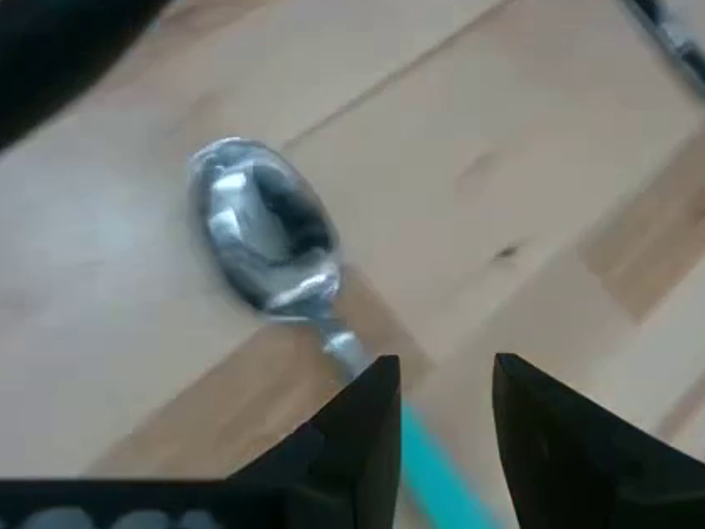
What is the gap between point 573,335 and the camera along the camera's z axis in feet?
0.655

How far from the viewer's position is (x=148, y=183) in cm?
17.7

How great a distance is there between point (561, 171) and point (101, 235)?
16.6 cm

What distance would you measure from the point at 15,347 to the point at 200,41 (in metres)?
0.111

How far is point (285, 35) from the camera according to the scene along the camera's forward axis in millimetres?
196

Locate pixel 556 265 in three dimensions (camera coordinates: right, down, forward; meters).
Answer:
(0.079, 0.000, 0.203)

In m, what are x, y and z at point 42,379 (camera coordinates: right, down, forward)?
(-0.088, 0.033, 0.162)

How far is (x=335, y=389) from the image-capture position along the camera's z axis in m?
0.178

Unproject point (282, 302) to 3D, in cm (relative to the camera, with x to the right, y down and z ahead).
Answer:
(-2.2, 1.2, 17.2)

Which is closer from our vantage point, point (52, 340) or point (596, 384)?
point (52, 340)

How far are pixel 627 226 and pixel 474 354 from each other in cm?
8.7

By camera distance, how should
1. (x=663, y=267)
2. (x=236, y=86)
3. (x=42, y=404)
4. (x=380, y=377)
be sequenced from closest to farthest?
(x=380, y=377), (x=42, y=404), (x=236, y=86), (x=663, y=267)

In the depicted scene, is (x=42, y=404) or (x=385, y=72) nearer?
(x=42, y=404)

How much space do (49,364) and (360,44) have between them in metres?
0.147

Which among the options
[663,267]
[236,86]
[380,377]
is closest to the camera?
[380,377]

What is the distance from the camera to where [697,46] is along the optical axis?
23.9 centimetres

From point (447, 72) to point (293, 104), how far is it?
0.202ft

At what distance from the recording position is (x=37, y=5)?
17.9cm

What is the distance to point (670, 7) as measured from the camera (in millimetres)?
239

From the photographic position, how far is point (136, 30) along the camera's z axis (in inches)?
7.29

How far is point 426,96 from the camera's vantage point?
20.4 centimetres

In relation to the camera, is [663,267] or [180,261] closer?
[180,261]

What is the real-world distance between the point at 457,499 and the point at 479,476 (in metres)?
0.016
